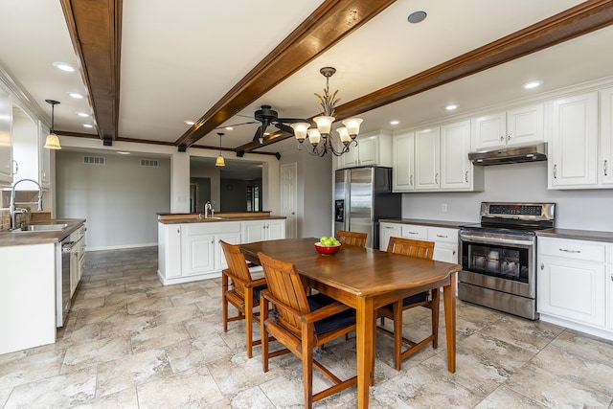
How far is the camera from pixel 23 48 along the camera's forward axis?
7.84 feet

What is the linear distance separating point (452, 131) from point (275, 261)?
11.4 ft

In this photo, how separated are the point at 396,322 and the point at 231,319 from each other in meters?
1.52

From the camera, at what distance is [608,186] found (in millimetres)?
2854

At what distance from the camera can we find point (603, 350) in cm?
253

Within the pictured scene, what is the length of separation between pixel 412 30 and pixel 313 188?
197 inches

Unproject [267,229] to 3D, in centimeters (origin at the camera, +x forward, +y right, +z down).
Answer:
(509, -65, 42)

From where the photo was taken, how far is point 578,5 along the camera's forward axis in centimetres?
180

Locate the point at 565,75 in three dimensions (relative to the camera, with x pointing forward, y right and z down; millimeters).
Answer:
(2758, 2361, -1178)

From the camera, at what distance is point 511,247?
127 inches

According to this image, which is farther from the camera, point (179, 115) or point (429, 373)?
point (179, 115)

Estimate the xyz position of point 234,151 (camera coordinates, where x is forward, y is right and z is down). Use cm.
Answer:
(713, -170, -124)

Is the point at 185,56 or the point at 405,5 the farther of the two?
the point at 185,56

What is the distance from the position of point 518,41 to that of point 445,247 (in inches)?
98.0

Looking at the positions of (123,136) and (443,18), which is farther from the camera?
(123,136)

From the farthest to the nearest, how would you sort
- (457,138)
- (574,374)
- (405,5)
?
(457,138), (574,374), (405,5)

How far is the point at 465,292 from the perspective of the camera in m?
3.64

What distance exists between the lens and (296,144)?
6.29 m

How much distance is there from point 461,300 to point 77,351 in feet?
13.0

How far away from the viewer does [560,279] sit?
2951 mm

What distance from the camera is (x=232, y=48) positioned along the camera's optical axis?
2.38 metres

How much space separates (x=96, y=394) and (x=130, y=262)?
4321 mm

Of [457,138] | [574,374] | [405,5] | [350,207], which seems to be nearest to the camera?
[405,5]
